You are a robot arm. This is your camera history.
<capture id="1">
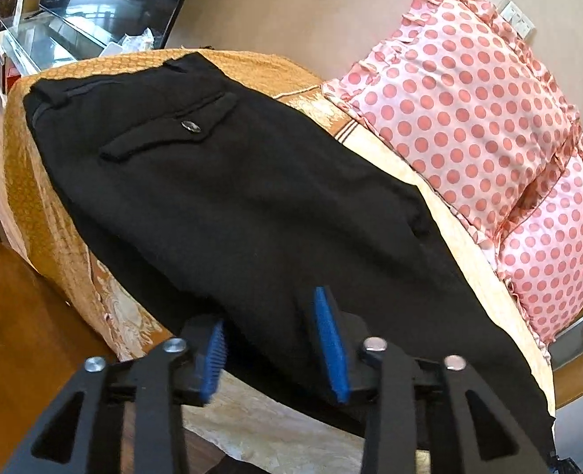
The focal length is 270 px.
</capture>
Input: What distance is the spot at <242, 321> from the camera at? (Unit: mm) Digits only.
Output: 102
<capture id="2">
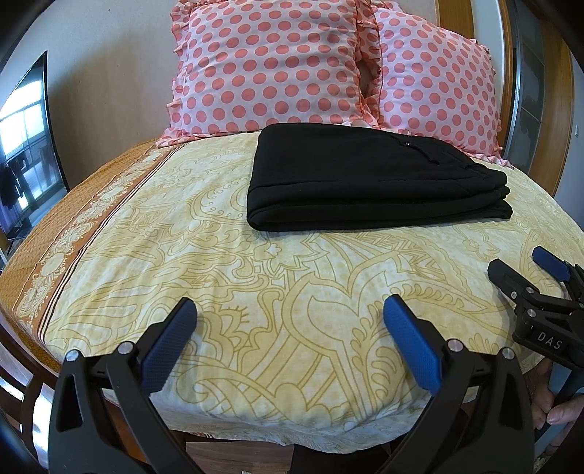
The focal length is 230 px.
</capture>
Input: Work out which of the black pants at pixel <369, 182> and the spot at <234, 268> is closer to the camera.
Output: spot at <234, 268>
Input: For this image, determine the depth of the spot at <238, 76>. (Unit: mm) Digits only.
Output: 367
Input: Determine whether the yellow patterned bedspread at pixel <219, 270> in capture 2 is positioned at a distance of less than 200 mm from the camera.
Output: yep
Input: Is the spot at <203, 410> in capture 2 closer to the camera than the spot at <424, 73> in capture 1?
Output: yep
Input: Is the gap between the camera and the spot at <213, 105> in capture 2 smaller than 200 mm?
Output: nope
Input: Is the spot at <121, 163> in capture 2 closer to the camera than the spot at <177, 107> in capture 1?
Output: nope
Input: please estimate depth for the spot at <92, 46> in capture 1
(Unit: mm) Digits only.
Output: 583
